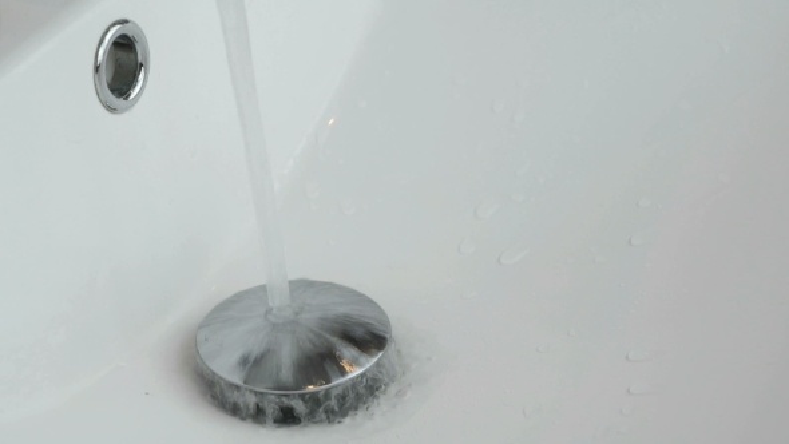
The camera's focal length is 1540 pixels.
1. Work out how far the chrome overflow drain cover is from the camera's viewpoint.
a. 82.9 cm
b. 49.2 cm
b.
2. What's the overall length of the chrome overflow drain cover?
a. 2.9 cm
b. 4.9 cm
a.
